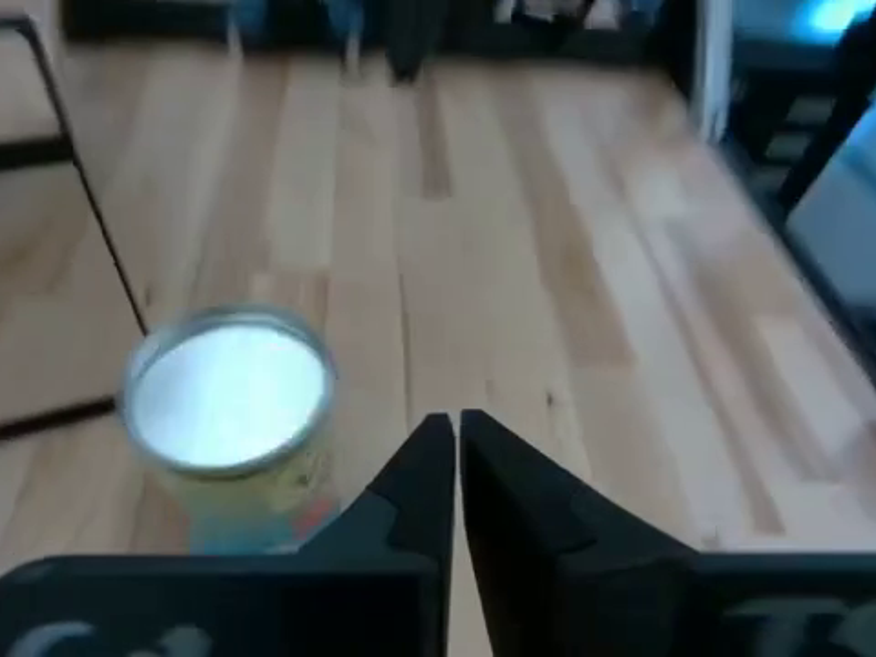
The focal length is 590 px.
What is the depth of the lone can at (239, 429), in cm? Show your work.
Actual size ≈ 6.2 cm
Opposite edges: (127, 434), (326, 426)
Apparent size = sqrt((326 - 127)^2 + (434 - 426)^2) = 199 px
Depth = focal length * actual size / apparent size = 590 * 6.2 / 199 = 18.4 cm
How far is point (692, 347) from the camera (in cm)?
34.7
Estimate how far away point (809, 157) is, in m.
0.645
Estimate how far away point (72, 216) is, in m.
0.373
